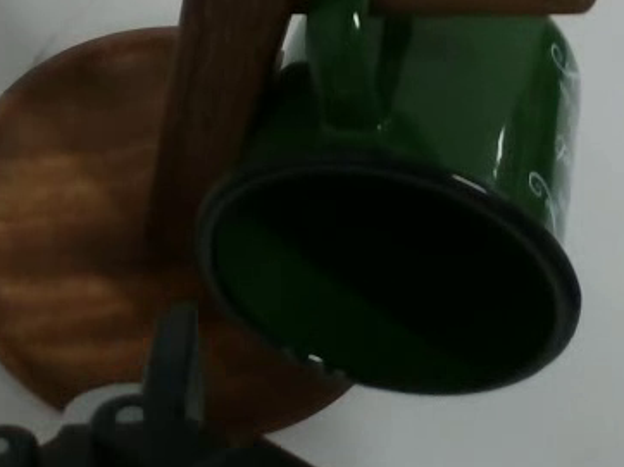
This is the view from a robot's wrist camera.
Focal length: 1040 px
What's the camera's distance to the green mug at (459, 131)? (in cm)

22.2

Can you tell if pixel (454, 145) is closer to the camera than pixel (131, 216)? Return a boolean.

true

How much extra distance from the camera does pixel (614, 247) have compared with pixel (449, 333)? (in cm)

11.2

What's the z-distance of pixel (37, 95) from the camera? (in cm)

32.1

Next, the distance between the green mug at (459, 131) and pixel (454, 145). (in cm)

0.5

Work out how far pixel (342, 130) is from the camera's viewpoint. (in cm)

21.9

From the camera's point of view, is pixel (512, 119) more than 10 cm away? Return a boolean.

true

